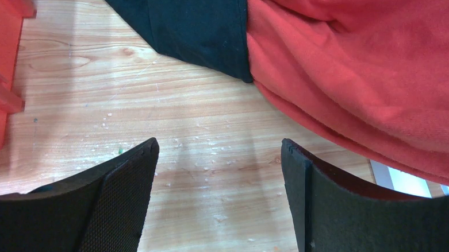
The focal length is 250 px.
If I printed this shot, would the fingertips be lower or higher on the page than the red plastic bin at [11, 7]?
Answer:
lower
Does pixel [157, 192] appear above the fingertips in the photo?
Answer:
no
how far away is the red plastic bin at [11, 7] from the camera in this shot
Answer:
7.7 inches
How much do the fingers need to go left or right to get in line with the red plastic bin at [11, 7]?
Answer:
6.6 inches left
